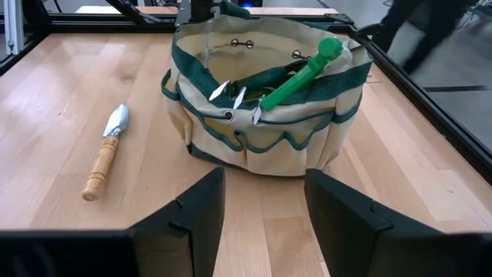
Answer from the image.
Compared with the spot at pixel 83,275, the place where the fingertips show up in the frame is higher.
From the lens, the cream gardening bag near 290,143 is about 9.2 inches away.
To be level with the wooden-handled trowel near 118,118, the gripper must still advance 9.2 inches.
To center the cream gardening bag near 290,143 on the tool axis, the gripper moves 1.3 inches to the right and 1.2 inches down.
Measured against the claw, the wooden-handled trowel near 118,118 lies left.
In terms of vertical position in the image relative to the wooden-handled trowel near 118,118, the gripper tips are further down.
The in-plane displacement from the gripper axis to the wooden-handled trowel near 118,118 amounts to 7.3 inches to the left and 1.5 inches down.
